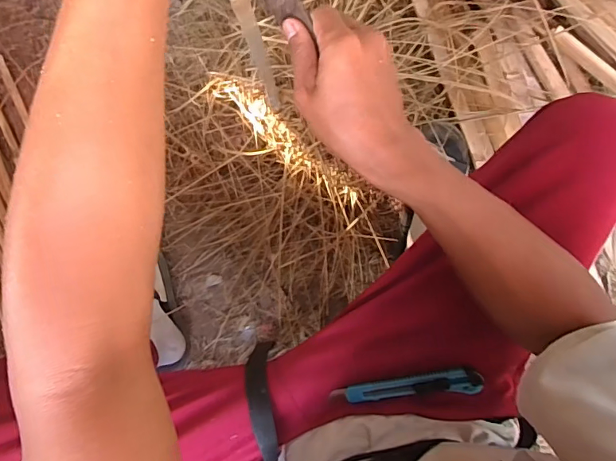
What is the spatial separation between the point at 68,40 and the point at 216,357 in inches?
28.88

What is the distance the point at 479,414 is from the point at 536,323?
0.168 m

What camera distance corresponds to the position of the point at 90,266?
22.2 centimetres

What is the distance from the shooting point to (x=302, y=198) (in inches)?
31.99

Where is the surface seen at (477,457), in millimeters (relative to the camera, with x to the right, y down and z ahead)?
(144, 194, 391)

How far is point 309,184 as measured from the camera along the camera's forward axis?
812mm

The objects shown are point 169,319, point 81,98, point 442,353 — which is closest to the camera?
point 81,98

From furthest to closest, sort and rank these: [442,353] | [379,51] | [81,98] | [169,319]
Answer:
[169,319] > [442,353] > [379,51] > [81,98]

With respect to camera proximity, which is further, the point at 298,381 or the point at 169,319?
the point at 169,319

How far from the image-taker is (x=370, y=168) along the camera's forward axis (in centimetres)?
34.8

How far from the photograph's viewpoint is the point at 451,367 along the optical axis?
48.0 cm

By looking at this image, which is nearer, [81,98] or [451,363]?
[81,98]

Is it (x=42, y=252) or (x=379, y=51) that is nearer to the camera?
(x=42, y=252)

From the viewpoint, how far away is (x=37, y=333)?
0.719 feet

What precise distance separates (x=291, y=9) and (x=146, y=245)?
0.224 metres

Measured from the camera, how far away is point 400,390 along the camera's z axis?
0.490 m

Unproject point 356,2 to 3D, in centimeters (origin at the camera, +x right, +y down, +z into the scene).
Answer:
(8.5, -39.8, 80.0)

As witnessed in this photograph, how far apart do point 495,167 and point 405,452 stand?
30.2cm

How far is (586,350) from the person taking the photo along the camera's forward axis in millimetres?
325

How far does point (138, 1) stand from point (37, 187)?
9.8 centimetres

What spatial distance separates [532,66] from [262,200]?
0.537 m

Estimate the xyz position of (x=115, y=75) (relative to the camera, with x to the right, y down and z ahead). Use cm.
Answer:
(-8.7, -7.0, 20.7)

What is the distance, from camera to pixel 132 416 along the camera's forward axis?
22.8cm
